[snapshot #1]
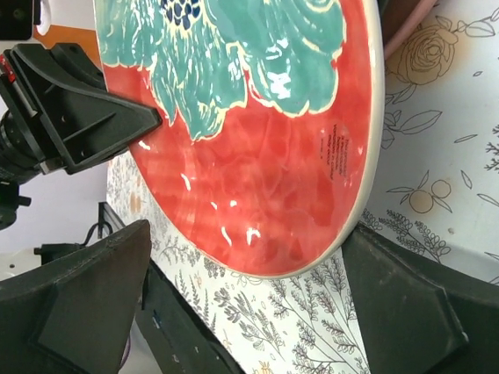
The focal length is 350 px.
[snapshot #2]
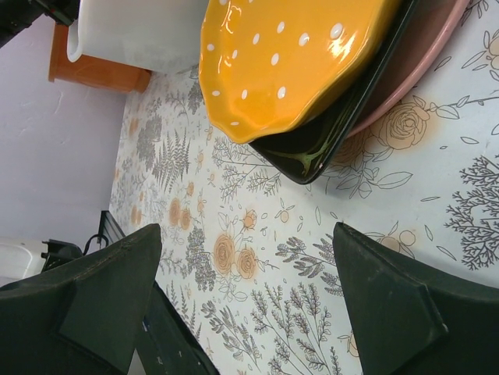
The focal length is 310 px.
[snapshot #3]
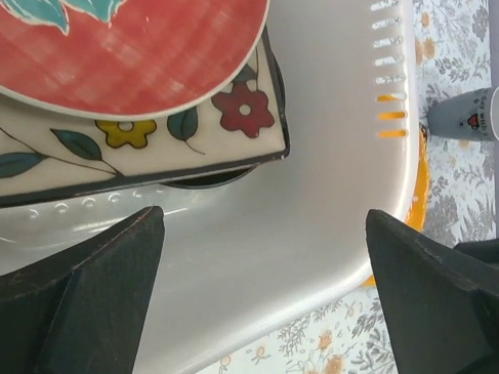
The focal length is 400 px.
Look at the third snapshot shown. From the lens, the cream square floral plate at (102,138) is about 22.6 centimetres away.
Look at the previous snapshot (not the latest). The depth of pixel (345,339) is 18.3 centimetres.
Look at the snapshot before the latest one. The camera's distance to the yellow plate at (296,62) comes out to 19.1 centimetres.
